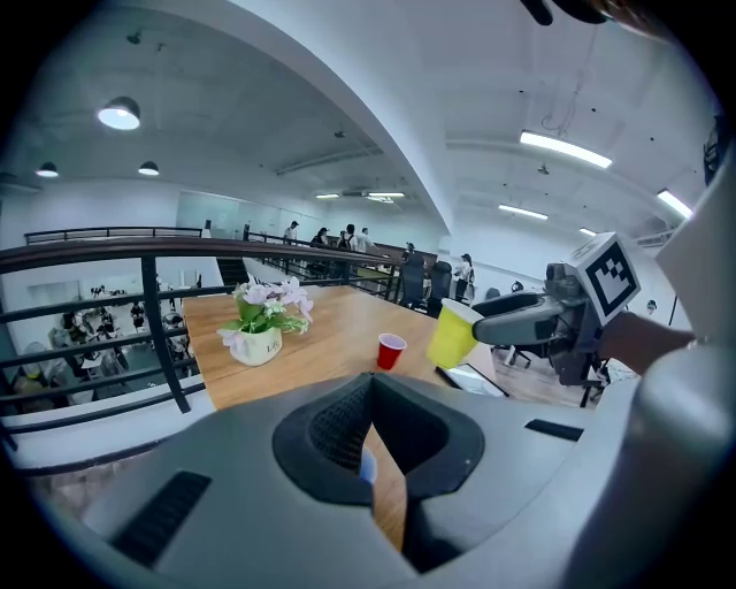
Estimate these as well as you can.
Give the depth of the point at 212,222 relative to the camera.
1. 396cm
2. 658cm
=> 1
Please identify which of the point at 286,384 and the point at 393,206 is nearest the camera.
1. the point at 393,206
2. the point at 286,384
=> 2
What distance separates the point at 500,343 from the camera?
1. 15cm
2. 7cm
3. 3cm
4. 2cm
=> 1
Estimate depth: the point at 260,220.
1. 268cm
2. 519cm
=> 2
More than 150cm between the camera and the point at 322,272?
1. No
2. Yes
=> 2
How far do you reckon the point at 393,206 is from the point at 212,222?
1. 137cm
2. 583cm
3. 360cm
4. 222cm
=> 2
